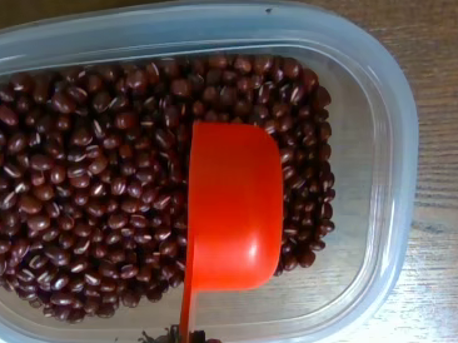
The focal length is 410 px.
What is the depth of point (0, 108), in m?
0.132
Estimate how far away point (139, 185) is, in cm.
14.7
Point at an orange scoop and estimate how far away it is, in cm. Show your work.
Location: (237, 168)
Opposite edges: (188, 250), (278, 255)
Span in pixels = sqrt((278 - 188)**2 + (255 - 250)**2) = 90 px
Actual span ~ 2.7 cm
Distance from the camera = focal length * actual span / span in pixels = 410 * 2.7 / 90 = 12.3 cm
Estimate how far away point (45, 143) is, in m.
0.138
